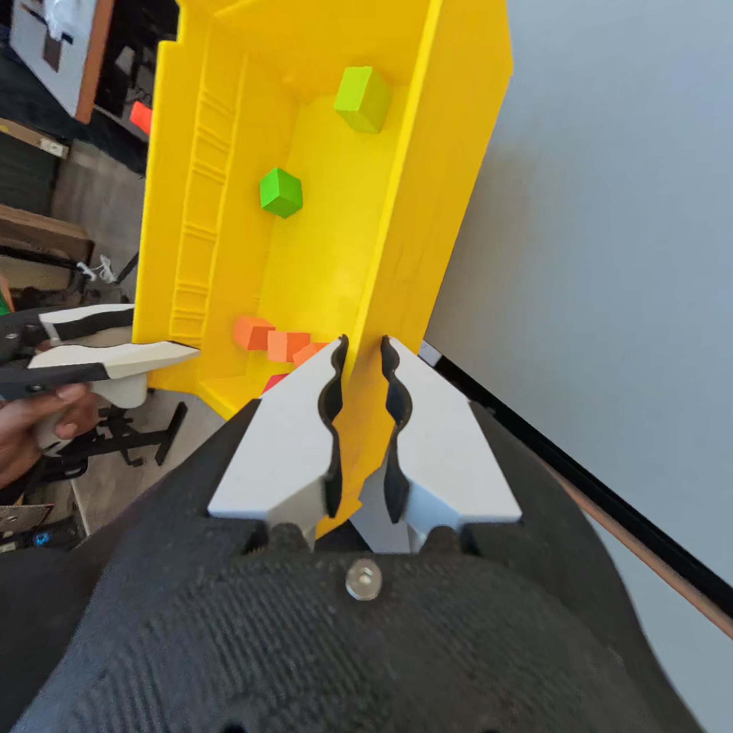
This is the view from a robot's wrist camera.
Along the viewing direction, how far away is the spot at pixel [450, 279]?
9.4 in.
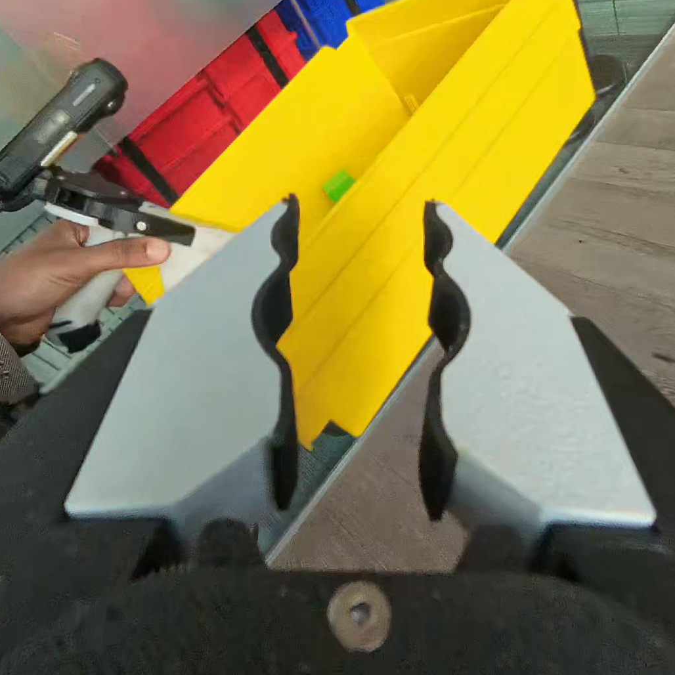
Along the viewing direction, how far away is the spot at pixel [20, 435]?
3.0 in.
